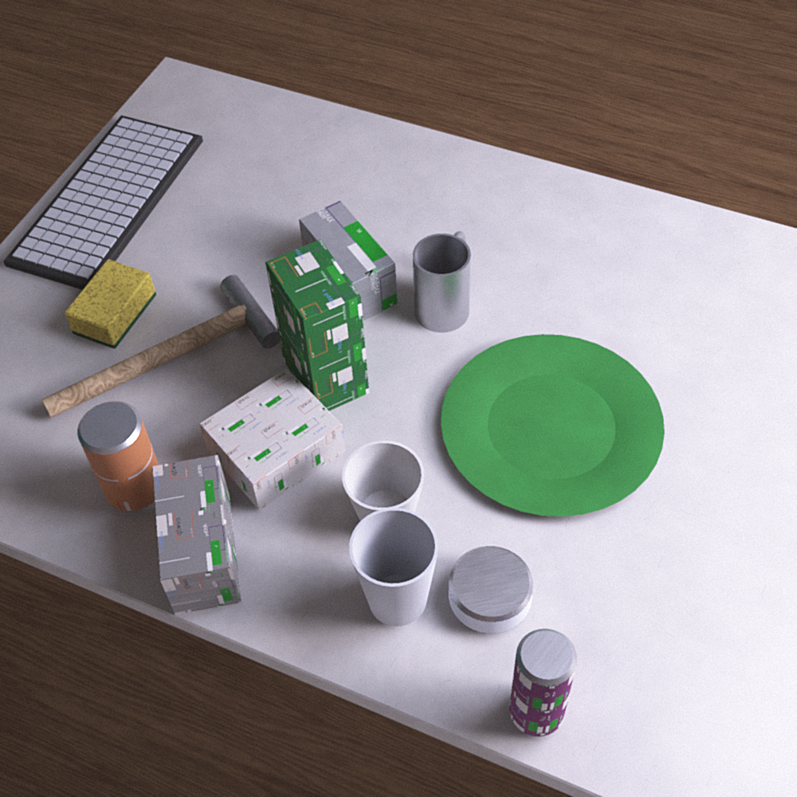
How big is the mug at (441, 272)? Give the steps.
True size ≈ 11.8 cm
Opposite edges: (441, 233), (441, 331)
Size in the image = 331 - 233 = 98 px
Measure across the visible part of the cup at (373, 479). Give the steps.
True size ≈ 8.4 cm
Opposite edges: (344, 485), (423, 471)
Size in the image = √((423 - 344)² + (485 - 471)²) = 80 px
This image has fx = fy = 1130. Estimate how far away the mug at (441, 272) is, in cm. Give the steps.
Distance = focal length · true size / size in the image = 1130 · 11.8 / 98 = 136.1 cm
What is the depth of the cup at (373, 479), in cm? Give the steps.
Distance = focal length · true size / size in the image = 1130 · 8.4 / 80 = 118.7 cm
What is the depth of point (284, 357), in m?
1.343
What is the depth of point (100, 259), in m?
1.444
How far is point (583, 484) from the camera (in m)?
1.233
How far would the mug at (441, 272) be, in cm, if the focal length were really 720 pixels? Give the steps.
Distance = focal length · true size / size in the image = 720 · 11.8 / 98 = 86.7 cm
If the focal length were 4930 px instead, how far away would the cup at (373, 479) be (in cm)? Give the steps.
Distance = focal length · true size / size in the image = 4930 · 8.4 / 80 = 517.6 cm
